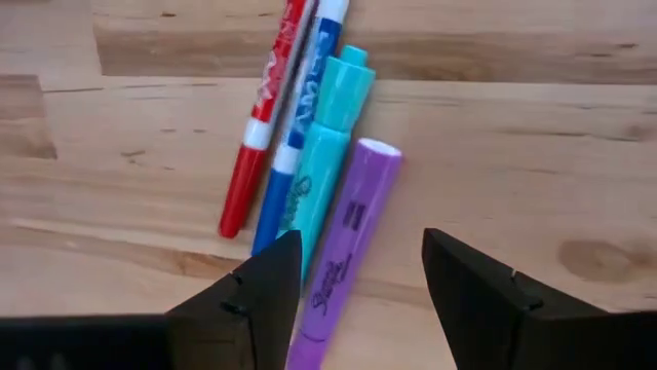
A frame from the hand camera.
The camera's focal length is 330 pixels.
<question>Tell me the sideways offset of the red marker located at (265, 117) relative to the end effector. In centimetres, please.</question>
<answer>Left by 3.8 centimetres.</answer>
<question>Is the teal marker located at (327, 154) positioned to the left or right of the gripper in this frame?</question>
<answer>Left.</answer>
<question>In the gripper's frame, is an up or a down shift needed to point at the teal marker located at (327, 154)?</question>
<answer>Up.</answer>
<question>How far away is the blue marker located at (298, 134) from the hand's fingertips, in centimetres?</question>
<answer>5.1 centimetres.</answer>
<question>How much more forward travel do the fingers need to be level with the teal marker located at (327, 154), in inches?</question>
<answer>1.1 inches.</answer>
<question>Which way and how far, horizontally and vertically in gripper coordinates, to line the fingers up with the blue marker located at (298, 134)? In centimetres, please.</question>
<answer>Left by 2.4 centimetres, up by 2.9 centimetres.</answer>
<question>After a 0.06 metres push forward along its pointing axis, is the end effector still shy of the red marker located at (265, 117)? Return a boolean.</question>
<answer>False</answer>
